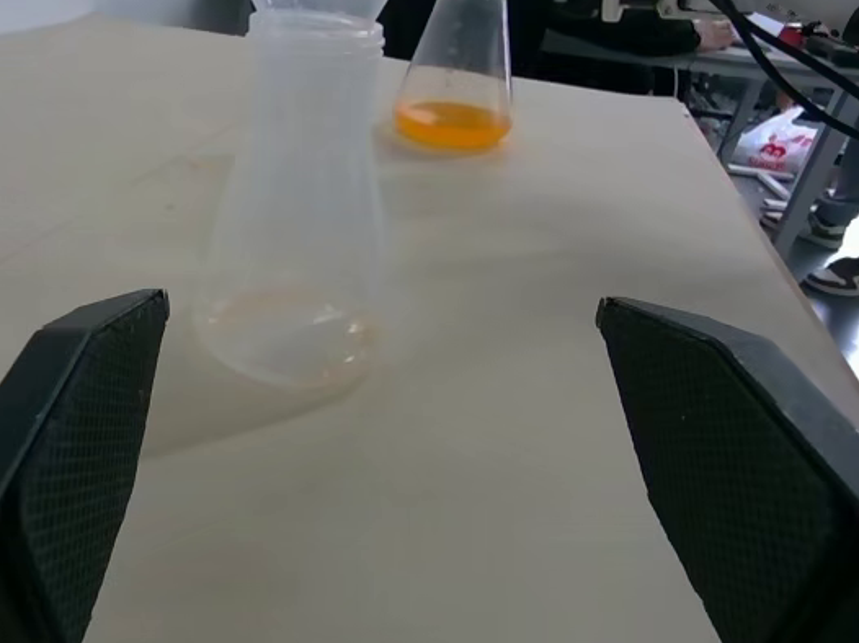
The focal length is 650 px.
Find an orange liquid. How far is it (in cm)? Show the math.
Pixel: (454, 126)
Edge pixels: (396, 126), (510, 126)
Size in pixels = 510 - 396 = 114 px
Actual size ≈ 8.8 cm
Depth = focal length * actual size / size in pixels = 650 * 8.8 / 114 = 50.2 cm
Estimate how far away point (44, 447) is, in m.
0.062
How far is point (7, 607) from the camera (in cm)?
6.1
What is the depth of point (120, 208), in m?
0.388
